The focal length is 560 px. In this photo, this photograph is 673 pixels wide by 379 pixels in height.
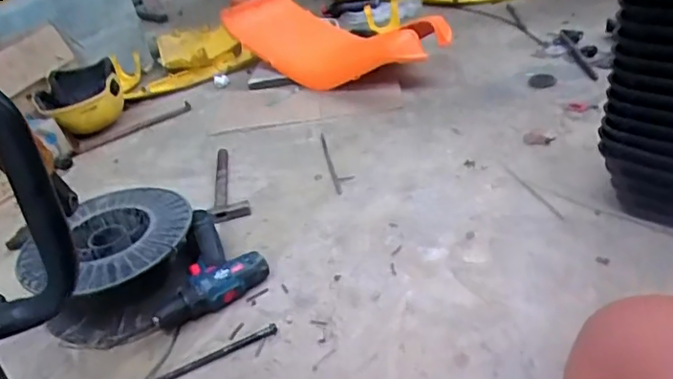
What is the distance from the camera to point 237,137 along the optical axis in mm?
1445

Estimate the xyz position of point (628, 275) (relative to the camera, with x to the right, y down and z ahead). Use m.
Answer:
(0.435, 0.127, 0.837)

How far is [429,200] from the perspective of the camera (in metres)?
1.072

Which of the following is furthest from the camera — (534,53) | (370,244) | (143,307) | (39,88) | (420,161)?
(534,53)

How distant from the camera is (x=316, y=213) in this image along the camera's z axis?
107.5 centimetres

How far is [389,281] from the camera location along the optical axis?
876 millimetres

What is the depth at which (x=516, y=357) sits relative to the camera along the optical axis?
0.716 m

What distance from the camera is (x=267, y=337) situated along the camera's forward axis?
796mm

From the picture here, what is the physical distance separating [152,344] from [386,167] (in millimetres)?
612

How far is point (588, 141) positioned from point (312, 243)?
668 mm

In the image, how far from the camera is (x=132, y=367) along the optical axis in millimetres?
780

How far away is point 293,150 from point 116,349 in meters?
0.643

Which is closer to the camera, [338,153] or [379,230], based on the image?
[379,230]

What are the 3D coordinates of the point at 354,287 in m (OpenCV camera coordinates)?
(0.027, 0.152, 0.871)

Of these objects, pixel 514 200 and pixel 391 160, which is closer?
pixel 514 200

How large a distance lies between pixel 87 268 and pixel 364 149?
67.9cm

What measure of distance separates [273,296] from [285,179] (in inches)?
15.42

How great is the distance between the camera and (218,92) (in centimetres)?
175.2

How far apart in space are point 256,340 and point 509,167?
64.4 centimetres

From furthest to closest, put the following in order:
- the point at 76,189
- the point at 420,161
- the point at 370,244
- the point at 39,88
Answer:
the point at 39,88, the point at 76,189, the point at 420,161, the point at 370,244

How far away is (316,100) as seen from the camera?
1.561m

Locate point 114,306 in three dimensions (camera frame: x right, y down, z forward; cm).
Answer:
(-35.0, 18.5, 88.5)

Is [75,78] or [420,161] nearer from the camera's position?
[420,161]
